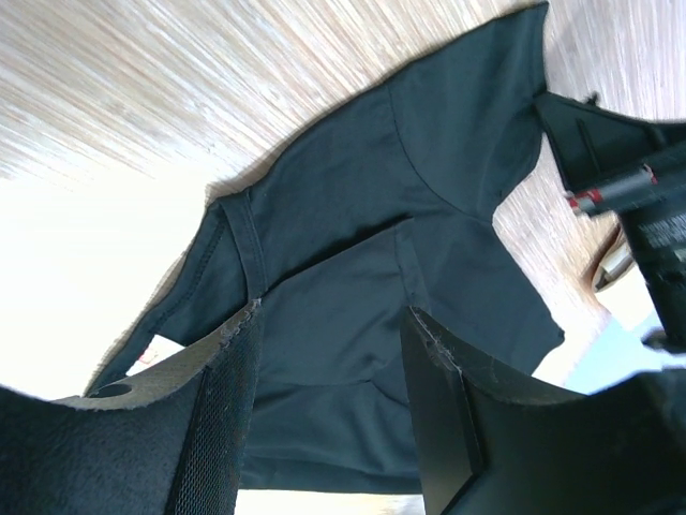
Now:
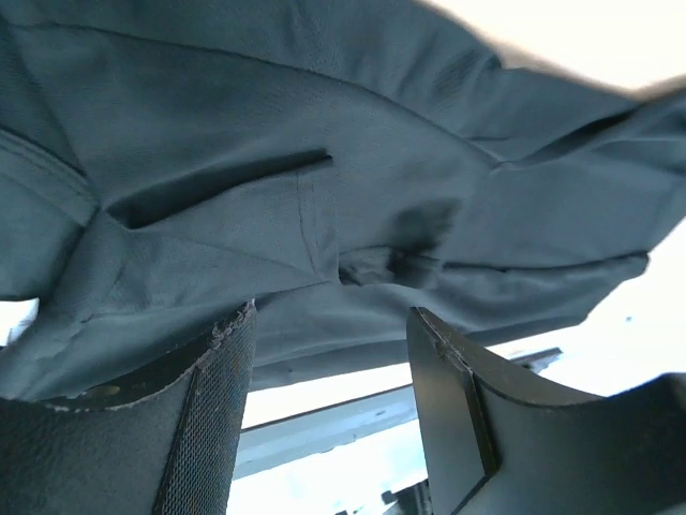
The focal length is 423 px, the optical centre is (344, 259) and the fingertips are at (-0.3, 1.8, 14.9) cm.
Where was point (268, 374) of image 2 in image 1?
[258, 468]
